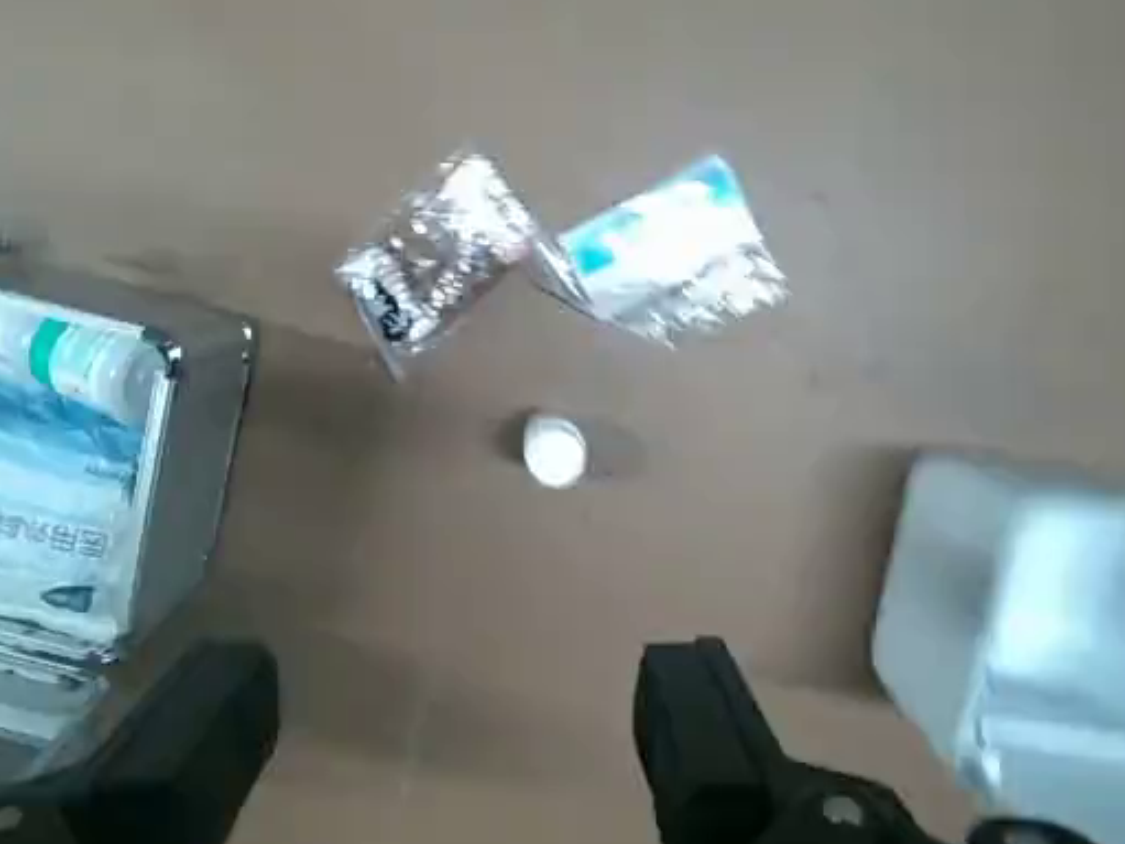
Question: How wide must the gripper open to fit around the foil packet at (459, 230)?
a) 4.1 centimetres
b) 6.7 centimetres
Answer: b

